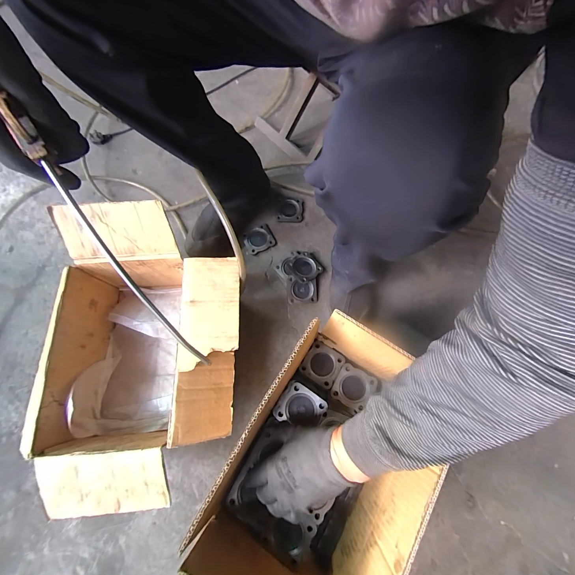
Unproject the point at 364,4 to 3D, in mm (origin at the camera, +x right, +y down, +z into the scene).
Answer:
(58, -215, 209)

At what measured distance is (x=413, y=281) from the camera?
2.187ft

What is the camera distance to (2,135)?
0.221m

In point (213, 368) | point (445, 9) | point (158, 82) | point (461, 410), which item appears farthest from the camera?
point (213, 368)

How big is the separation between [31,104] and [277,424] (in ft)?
1.575

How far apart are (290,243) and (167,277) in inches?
11.68

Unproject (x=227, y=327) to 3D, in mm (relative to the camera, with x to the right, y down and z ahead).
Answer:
(-104, 70, 474)

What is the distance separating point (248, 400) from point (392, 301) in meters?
0.398

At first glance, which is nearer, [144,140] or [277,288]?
[277,288]

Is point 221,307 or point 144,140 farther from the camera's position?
point 144,140

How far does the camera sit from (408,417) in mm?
260

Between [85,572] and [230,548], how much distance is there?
0.373m

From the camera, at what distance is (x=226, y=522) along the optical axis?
0.406 meters

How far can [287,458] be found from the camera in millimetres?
350

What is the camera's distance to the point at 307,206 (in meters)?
0.708

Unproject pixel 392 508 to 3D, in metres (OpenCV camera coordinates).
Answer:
(0.139, 0.294, 0.365)

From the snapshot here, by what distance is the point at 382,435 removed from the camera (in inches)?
10.86

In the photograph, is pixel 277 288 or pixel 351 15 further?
pixel 277 288

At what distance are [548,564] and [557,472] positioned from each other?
158 millimetres

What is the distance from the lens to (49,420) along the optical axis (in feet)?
1.472

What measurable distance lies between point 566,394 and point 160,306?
0.637 m

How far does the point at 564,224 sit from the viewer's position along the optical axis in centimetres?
13.6

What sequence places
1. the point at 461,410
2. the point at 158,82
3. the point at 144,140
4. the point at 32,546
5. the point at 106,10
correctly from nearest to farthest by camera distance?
1. the point at 461,410
2. the point at 106,10
3. the point at 158,82
4. the point at 32,546
5. the point at 144,140
